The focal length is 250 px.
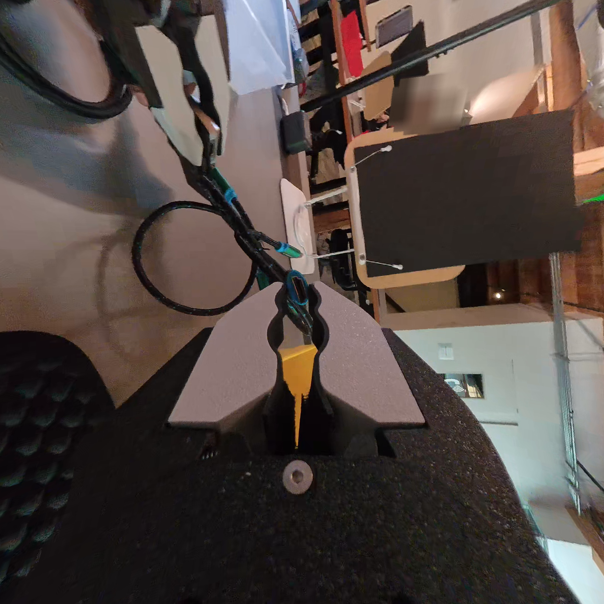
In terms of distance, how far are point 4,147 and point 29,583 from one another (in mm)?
253

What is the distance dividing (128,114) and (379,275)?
1.613 feet

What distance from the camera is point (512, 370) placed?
4.073 m

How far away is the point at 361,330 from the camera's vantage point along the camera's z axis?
9.4 cm

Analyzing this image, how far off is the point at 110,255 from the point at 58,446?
0.150m

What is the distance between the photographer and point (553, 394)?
389.5 centimetres

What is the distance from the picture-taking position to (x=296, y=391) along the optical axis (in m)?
0.451

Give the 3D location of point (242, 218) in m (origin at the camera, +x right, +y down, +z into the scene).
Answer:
(-0.060, -0.084, 0.256)

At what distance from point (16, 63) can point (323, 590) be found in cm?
32.0

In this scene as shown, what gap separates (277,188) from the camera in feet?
1.848

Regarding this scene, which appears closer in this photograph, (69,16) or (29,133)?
(29,133)

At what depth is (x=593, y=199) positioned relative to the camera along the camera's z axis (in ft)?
8.608

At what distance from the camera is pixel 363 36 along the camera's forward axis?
210.2 cm

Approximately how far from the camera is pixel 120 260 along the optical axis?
23.5 centimetres

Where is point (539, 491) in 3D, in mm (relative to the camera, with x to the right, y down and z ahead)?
(3856, 3071, 4106)

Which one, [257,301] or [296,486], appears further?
[257,301]

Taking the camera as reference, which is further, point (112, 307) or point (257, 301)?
point (112, 307)

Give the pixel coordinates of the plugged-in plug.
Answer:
(221, 181)
